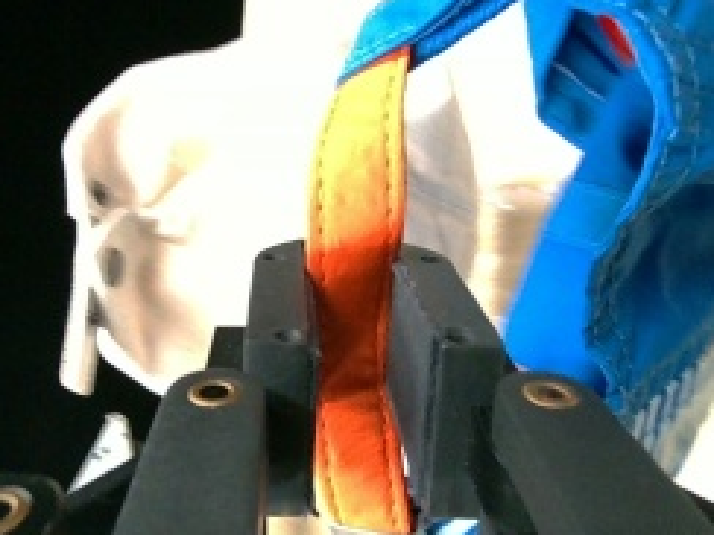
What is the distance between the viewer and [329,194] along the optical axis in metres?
0.110

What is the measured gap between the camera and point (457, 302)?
9.0 centimetres

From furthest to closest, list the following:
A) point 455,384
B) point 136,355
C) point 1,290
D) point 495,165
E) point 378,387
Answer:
point 1,290
point 495,165
point 136,355
point 378,387
point 455,384

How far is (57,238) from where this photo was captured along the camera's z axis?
1174mm

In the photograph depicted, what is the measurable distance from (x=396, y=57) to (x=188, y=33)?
1375 mm

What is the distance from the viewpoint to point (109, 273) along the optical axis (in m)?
0.199

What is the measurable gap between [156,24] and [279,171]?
1243 mm

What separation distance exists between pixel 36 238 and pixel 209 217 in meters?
1.086

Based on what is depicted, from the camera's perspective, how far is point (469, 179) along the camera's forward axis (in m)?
0.262

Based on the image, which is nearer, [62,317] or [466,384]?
[466,384]

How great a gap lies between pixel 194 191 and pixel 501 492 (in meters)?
0.171

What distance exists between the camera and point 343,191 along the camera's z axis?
0.109 metres

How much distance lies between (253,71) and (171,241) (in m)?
0.068

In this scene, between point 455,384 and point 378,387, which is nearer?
point 455,384

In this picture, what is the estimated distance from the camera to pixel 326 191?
0.360 feet

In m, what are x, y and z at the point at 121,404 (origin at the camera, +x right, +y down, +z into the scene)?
(-0.484, 0.283, 1.269)

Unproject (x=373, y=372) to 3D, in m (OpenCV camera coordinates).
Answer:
(0.003, 0.019, 0.114)

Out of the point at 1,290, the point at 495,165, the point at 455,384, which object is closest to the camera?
the point at 455,384

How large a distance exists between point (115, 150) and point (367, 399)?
0.148 metres

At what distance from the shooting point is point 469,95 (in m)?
0.419

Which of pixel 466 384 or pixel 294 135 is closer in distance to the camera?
pixel 466 384

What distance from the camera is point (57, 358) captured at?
118.3 centimetres

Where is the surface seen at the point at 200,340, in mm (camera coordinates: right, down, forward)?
(-57, 27, 228)
